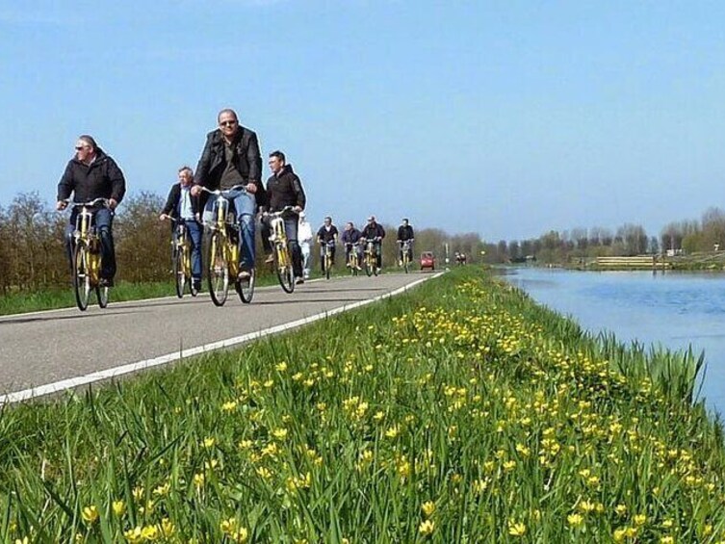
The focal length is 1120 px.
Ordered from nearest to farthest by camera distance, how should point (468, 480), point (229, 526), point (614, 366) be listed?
point (229, 526), point (468, 480), point (614, 366)

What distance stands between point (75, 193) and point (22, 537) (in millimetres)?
10348

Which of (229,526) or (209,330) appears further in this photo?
(209,330)

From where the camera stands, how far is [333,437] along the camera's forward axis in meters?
3.82

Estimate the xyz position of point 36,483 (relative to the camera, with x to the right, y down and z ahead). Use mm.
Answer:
(-880, 571, 3037)

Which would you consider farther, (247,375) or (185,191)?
(185,191)

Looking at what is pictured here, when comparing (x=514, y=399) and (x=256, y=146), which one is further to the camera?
(x=256, y=146)

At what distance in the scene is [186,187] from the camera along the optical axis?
17113mm

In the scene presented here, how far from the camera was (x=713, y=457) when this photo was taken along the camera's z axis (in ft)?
20.4

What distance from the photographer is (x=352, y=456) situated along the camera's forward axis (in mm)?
3481

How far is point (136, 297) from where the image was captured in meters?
17.1

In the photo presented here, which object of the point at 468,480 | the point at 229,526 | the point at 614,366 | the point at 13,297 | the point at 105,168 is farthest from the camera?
the point at 13,297

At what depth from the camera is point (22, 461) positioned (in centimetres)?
342

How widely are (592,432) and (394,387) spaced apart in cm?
88

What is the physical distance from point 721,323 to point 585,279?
95.8 feet

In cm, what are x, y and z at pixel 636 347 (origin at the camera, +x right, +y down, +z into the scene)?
(217, 60, 886)

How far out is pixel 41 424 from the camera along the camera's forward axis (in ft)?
13.3

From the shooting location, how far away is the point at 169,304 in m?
14.1

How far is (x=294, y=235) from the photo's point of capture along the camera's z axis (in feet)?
52.4

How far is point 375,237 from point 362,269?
3.54 ft

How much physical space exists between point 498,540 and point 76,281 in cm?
1030

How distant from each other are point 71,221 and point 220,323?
135 inches

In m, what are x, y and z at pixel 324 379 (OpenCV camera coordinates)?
(-0.17, 0.48, 5.03)
